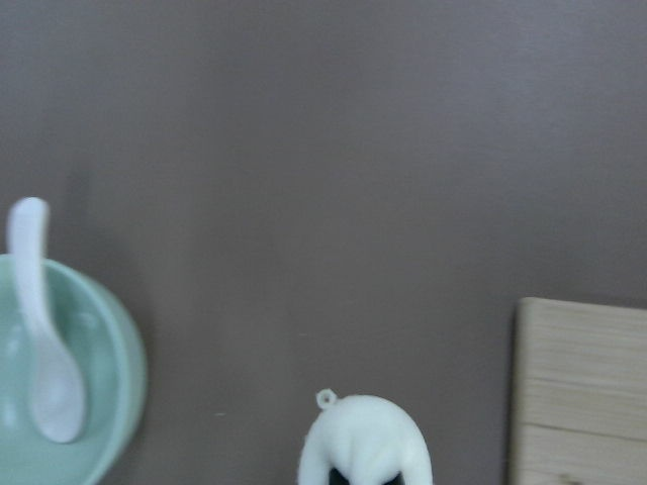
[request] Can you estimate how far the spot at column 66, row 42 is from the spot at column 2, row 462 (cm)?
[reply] approx. 27.2 cm
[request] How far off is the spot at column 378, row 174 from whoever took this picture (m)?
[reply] approx. 0.280 m
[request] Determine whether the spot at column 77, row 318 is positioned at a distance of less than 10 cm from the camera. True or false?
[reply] false
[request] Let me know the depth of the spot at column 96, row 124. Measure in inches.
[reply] approx. 12.3 in
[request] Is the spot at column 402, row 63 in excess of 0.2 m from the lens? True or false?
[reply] true
